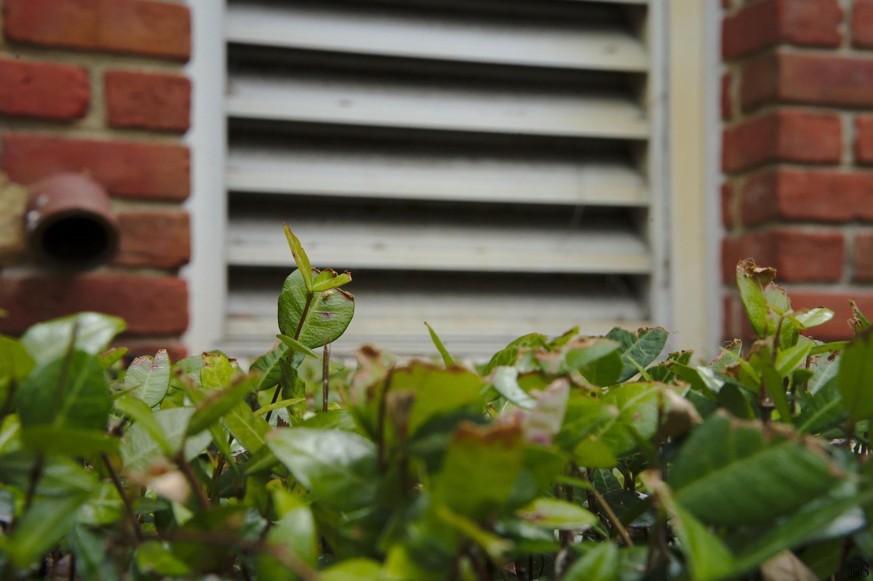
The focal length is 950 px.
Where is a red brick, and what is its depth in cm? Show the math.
Position in the image: (787, 254)
Edges: (721, 251), (842, 256)
Apparent span = √((842 - 721)² + (256 - 251)²) = 121 px
Real span ≈ 13.1 cm
Depth = focal length · real span / apparent span = 950 · 13.1 / 121 = 102.9 cm
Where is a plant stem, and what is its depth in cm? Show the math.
Position in the image: (292, 352)
Edges: (267, 422), (311, 293)
Apparent span = √((311 - 267)² + (422 - 293)²) = 136 px
Real span ≈ 5.5 cm
Depth = focal length · real span / apparent span = 950 · 5.5 / 136 = 38.4 cm
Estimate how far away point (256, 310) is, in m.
0.992
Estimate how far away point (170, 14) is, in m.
0.891
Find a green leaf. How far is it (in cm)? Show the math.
Position in the image: (746, 471)
Edges: (669, 473), (832, 473)
Apparent span = 832 - 669 = 163 px
Real span ≈ 5.1 cm
Depth = focal length · real span / apparent span = 950 · 5.1 / 163 = 29.7 cm
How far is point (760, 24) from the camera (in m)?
1.026
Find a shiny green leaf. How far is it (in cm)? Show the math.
Position in the image: (62, 335)
Edges: (23, 345), (126, 324)
Apparent span = √((126 - 23)² + (345 - 324)²) = 105 px
Real span ≈ 3.5 cm
Depth = focal length · real span / apparent span = 950 · 3.5 / 105 = 31.7 cm
